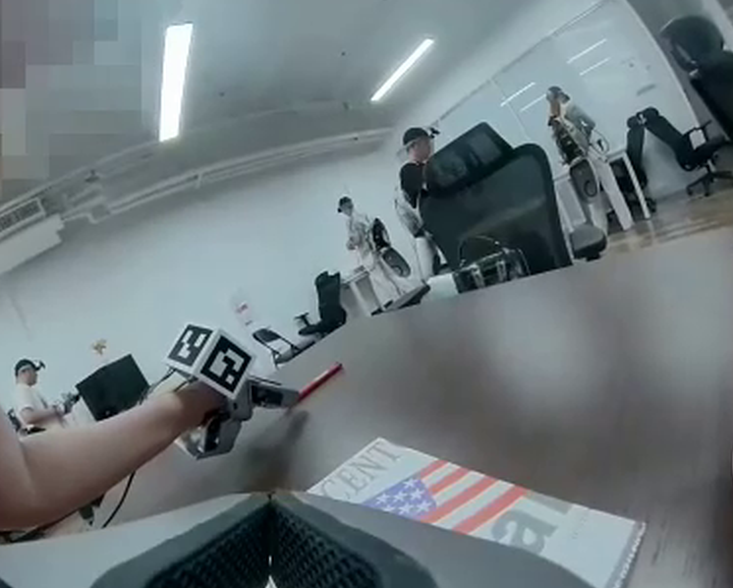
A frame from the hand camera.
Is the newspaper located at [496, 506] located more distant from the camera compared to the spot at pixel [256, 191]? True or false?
False.

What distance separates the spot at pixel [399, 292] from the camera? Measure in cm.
Around 416.1 cm.

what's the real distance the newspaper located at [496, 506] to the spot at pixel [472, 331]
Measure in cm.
Around 33.0 cm.

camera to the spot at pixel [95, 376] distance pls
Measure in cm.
Around 192.6 cm.

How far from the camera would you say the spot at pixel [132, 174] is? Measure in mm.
Around 2759 mm.

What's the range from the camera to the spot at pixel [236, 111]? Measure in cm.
Around 387.5 cm.

